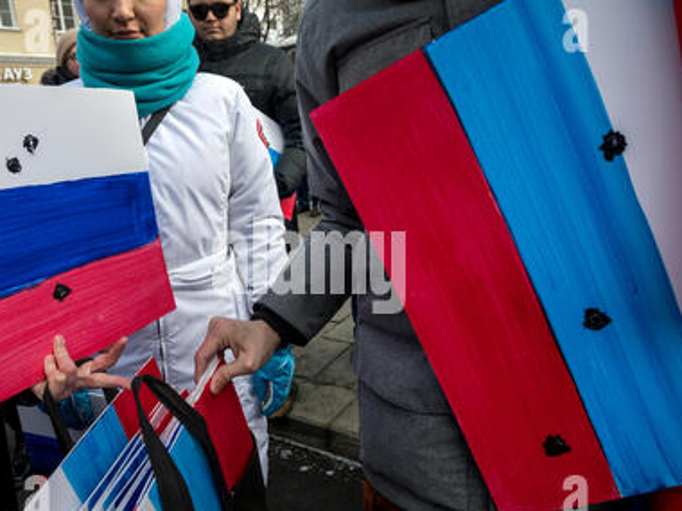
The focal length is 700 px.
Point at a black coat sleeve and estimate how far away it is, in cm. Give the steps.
Pixel: (289, 126)
Edges: (282, 52), (291, 192)
Span in pixels = sqrt((291 - 282)^2 + (192 - 52)^2) = 140 px
Physical span ≈ 44.6 cm
Distance = focal length * physical span / span in pixels = 700 * 44.6 / 140 = 223.0 cm
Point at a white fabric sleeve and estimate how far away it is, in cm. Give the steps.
Pixel: (253, 205)
Edges: (239, 88), (252, 311)
Span in pixels = sqrt((252 - 239)^2 + (311 - 88)^2) = 223 px
Physical span ≈ 46.6 cm
Distance = focal length * physical span / span in pixels = 700 * 46.6 / 223 = 146.3 cm
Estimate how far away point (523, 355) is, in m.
0.847
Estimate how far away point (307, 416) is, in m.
2.382
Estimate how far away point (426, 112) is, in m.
0.829
